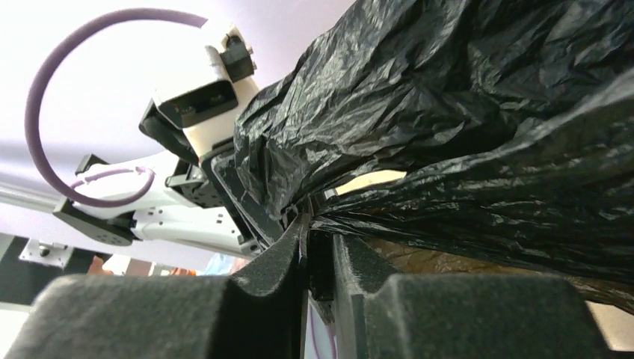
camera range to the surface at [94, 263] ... 106.1 cm
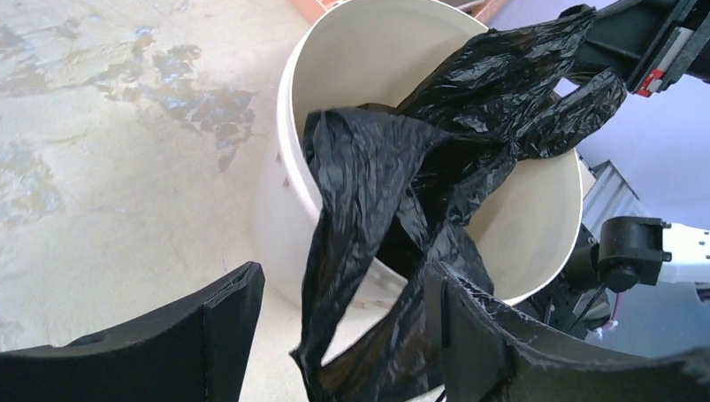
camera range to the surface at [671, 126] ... 63.3 cm
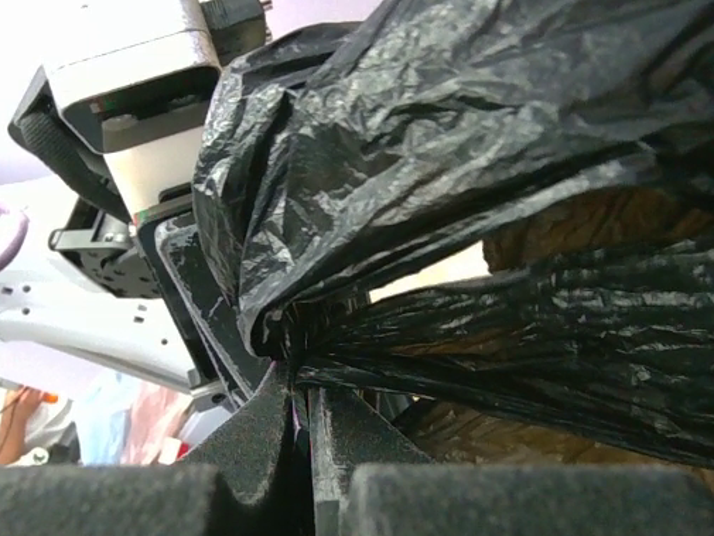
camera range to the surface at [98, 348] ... 46.6 cm
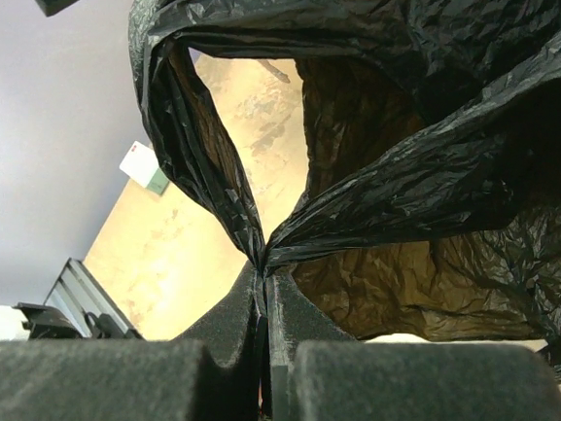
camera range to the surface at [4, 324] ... 42.5 cm
